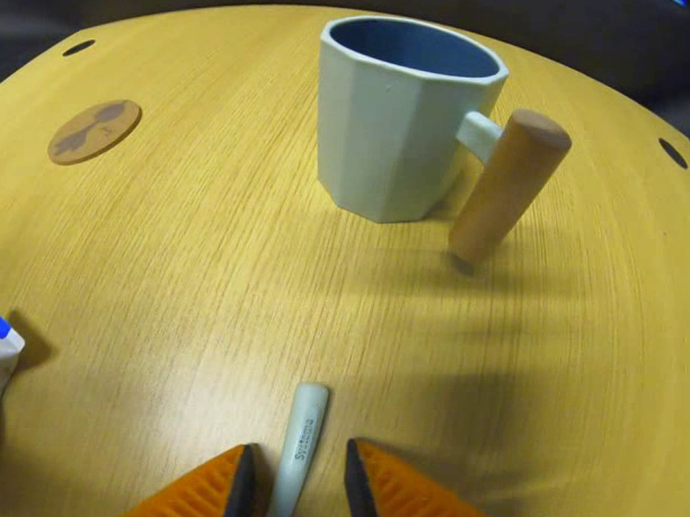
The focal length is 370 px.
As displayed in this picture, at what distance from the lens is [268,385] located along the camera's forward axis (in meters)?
0.147

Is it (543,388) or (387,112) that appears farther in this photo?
(543,388)

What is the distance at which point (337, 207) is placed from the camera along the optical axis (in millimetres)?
200

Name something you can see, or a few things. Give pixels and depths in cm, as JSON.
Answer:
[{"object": "toothbrush", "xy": [295, 451], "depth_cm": 12.6}]

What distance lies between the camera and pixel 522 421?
146mm

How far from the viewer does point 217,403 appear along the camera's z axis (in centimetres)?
14.0

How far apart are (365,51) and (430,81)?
0.074 meters

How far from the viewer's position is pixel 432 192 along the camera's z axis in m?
0.177

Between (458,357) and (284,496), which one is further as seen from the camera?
(458,357)

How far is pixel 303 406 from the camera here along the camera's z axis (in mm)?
135

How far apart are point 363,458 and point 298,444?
0.028m

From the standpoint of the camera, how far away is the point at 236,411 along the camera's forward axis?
13.9 cm

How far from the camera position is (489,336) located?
168 millimetres

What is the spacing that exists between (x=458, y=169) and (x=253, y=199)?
11.3 centimetres

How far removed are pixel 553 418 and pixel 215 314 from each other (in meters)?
0.183

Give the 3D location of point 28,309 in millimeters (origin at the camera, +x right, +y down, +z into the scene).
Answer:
(-185, 27, 151)

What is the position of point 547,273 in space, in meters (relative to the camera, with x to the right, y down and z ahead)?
(0.120, 0.006, 0.190)
